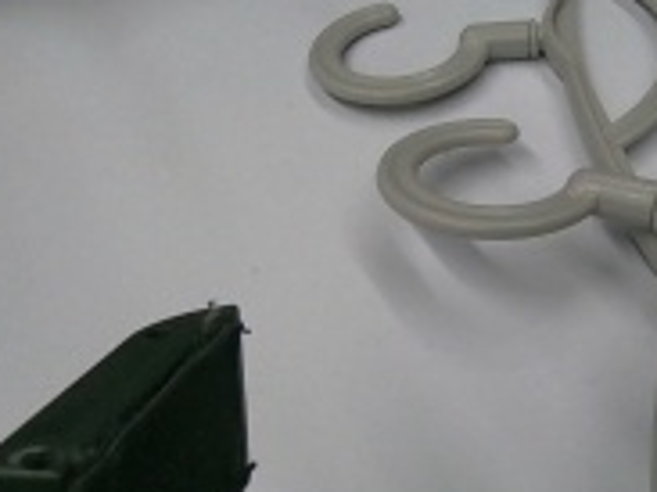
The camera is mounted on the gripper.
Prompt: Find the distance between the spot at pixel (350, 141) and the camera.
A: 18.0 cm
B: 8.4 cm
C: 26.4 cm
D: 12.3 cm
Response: C

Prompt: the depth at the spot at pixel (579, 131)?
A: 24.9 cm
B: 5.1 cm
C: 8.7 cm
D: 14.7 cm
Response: A

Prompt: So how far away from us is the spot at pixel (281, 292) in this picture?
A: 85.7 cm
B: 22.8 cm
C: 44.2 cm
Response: B

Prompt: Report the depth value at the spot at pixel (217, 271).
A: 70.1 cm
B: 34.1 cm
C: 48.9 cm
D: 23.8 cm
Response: D

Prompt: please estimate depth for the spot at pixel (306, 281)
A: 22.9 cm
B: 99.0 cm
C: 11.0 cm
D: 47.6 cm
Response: A

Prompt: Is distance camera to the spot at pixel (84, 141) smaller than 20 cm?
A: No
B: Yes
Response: A

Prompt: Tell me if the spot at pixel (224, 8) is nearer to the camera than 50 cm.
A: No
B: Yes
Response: B

